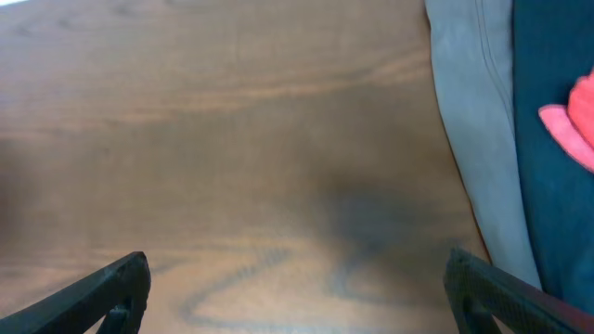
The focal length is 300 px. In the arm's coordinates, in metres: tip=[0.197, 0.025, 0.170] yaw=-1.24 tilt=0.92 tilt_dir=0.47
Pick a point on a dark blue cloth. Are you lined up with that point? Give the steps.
Dark blue cloth: at (553, 22)
Spot straight below the gripper: (333, 305)
Gap right in the picture: about 0.238 m
Gap up in the picture: about 0.255 m
Picture right, in the arm's axes = (cos(yaw), sin(yaw)) = (cos(-1.24), sin(-1.24)) = (0.325, -0.946)
Picture up, in the arm's axes = (-sin(yaw), cos(yaw)) = (0.946, 0.325)
Move = gap right * picture right + gap up * picture up = 0.238 * (0.325, -0.946) + 0.255 * (0.946, 0.325) = (0.319, -0.142) m
New position = tip + move = (0.197, 0.025) + (0.319, -0.142) = (0.516, -0.117) m
Distance to move = sqrt(0.319^2 + (-0.142)^2) = 0.349 m
Lined up (within 0.02 m)? 0.349 >= 0.02, so no
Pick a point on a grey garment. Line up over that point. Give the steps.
Grey garment: at (471, 22)
Spot straight below the gripper: (333, 305)
Gap right in the picture: about 0.173 m
Gap up in the picture: about 0.286 m
Picture right, in the arm's axes = (cos(yaw), sin(yaw)) = (cos(-1.24), sin(-1.24)) = (0.325, -0.946)
Picture up, in the arm's axes = (-sin(yaw), cos(yaw)) = (0.946, 0.325)
Move = gap right * picture right + gap up * picture up = 0.173 * (0.325, -0.946) + 0.286 * (0.946, 0.325) = (0.327, -0.071) m
New position = tip + move = (0.197, 0.025) + (0.327, -0.071) = (0.524, -0.046) m
Distance to move = sqrt(0.327^2 + (-0.071)^2) = 0.335 m
Already lined up (within 0.02 m)? 0.335 >= 0.02, so no
